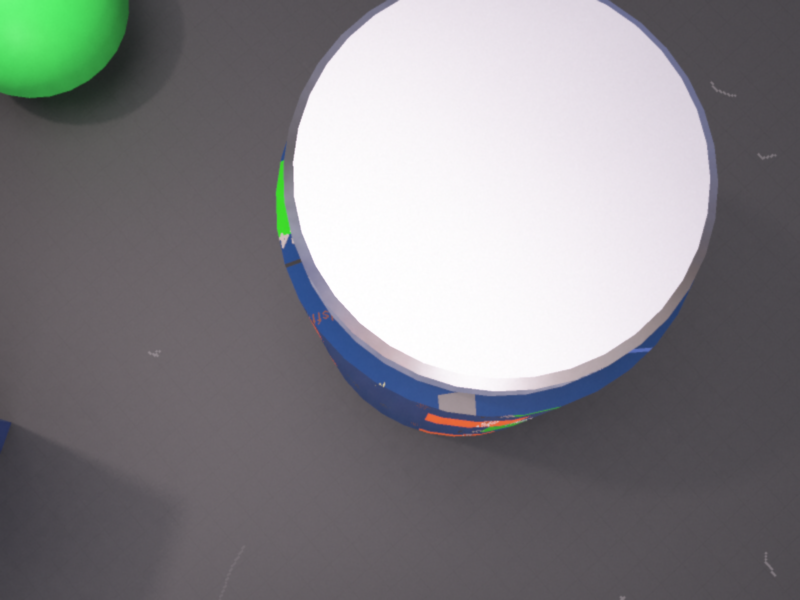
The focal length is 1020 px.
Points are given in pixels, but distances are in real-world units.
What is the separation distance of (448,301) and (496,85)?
39 mm

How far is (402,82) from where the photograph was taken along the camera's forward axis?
0.590 ft

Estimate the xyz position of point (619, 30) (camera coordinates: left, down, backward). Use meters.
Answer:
(-0.039, -0.048, -0.182)

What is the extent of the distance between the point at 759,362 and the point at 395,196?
170 millimetres

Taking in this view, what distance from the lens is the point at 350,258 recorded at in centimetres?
17.5

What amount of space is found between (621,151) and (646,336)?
0.032m

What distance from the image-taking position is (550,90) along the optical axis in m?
0.180

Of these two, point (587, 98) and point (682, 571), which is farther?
point (682, 571)

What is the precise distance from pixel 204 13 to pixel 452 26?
6.33 inches

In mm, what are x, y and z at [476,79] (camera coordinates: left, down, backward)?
(-13, -39, -180)

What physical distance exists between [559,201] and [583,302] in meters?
0.018

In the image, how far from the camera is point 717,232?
0.309 m

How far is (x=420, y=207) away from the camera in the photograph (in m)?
0.176

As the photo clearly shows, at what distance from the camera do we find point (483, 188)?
0.177m

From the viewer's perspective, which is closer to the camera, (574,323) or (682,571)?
(574,323)

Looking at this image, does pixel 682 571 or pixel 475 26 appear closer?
pixel 475 26

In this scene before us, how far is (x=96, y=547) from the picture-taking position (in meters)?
0.293

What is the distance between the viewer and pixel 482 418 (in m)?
0.196

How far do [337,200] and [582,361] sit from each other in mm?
50

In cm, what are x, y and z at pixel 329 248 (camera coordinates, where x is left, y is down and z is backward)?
(1.2, -0.9, -17.5)

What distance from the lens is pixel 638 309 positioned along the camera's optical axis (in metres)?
0.173
